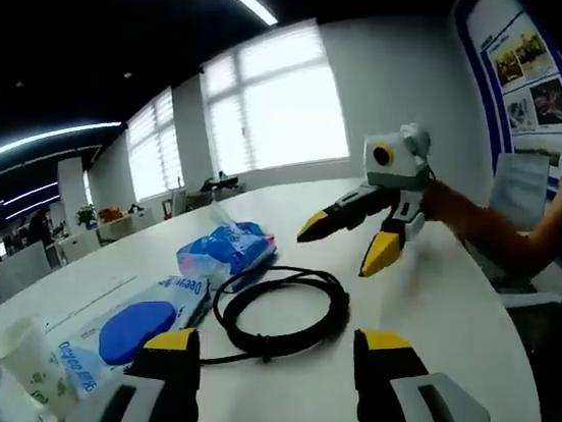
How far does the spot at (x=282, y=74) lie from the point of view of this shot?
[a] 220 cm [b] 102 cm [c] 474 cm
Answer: a
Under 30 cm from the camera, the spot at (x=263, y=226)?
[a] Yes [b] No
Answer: b
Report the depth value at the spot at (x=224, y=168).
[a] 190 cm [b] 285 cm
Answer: b
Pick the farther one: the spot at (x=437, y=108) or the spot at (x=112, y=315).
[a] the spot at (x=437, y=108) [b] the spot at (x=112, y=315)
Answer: a
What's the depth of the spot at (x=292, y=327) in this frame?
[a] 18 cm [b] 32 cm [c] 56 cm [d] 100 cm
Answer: a
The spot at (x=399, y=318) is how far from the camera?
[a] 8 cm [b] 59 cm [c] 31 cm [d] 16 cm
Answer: d
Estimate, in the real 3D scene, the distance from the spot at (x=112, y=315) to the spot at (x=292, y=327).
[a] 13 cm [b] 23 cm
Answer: b
